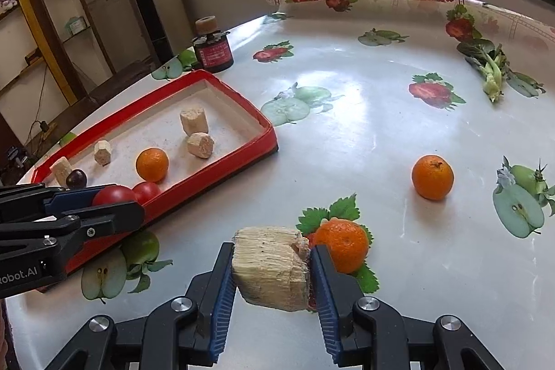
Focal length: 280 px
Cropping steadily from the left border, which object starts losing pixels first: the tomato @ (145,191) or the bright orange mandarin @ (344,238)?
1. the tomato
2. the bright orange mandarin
1.
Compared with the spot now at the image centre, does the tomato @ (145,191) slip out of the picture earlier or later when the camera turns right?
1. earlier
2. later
1.
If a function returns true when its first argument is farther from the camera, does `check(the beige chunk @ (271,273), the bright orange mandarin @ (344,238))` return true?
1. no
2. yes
1.
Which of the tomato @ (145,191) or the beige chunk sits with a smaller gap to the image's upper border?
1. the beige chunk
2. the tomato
2.
